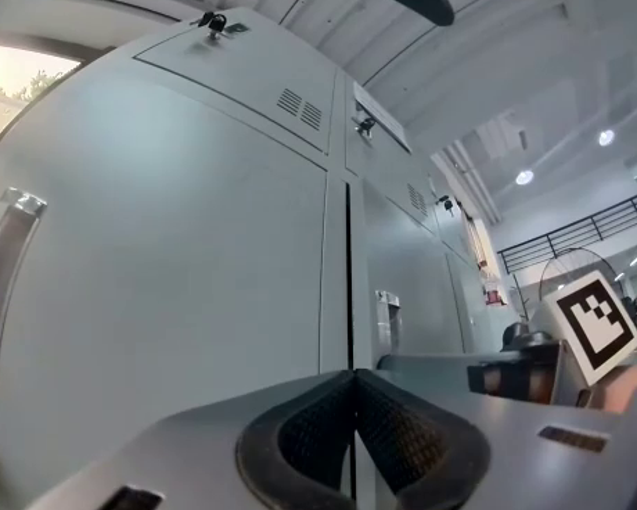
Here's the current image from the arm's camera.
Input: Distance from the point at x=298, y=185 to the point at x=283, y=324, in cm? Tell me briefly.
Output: Looks like 13.6 cm.
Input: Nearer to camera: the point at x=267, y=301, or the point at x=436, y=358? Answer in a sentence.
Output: The point at x=436, y=358 sits closer.
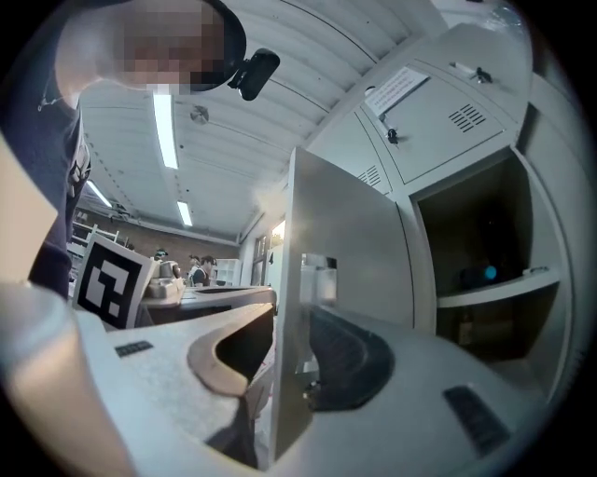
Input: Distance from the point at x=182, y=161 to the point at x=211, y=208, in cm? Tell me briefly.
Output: Looks like 138.4 cm.
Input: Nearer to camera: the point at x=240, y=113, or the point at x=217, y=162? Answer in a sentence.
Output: The point at x=240, y=113 sits closer.
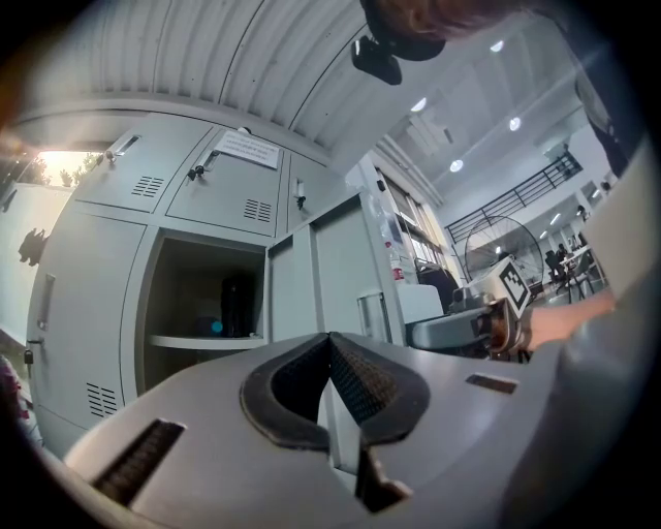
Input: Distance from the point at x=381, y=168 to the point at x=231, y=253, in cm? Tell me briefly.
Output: Looks like 435.0 cm.
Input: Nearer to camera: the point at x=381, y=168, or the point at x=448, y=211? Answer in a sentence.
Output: The point at x=381, y=168 sits closer.
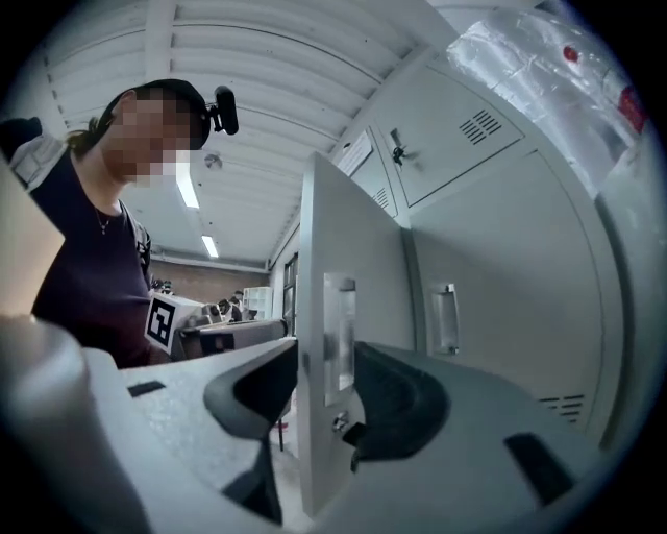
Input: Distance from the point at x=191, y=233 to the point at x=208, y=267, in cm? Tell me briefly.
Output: Looks like 155.0 cm.
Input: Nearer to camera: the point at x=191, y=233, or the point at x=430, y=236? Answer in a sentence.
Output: The point at x=430, y=236 sits closer.
